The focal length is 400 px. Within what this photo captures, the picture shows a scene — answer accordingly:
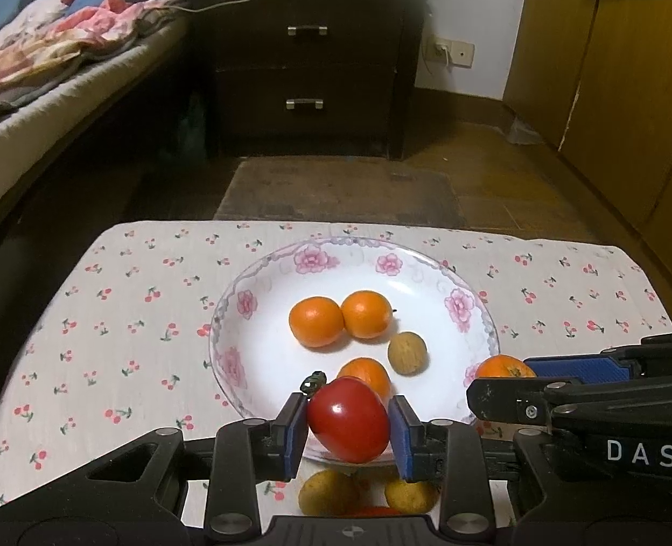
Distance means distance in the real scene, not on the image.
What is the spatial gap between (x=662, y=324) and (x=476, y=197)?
72.9 centimetres

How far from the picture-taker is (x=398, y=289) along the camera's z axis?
30.9 cm

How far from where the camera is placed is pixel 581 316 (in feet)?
1.01

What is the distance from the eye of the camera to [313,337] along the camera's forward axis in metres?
0.26

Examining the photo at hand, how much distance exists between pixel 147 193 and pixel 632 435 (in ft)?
2.51

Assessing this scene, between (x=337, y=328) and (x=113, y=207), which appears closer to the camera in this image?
(x=337, y=328)

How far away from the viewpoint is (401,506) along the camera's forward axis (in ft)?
0.59

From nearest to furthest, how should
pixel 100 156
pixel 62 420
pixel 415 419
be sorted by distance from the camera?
pixel 415 419 → pixel 62 420 → pixel 100 156

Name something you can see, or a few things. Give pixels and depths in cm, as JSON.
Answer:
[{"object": "brown longan", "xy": [407, 353], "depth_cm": 24.9}, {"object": "white flowered plate", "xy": [267, 283], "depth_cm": 29.2}, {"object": "red tomato", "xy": [347, 419], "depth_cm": 14.0}, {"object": "dark drawer chest", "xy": [310, 67], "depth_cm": 90.4}]

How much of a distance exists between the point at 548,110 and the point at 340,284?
110.7 cm

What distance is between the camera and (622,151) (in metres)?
0.75

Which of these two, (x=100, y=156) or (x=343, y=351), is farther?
(x=100, y=156)

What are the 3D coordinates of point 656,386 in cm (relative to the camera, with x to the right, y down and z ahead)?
(9.2, 3.0, 8.5)

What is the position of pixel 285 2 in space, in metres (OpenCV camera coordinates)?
(-0.123, -0.638, 0.788)

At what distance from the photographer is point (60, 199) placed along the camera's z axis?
0.38 meters

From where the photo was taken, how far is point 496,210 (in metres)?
0.95

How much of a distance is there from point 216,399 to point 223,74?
0.90m

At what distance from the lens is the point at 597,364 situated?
14.5 cm
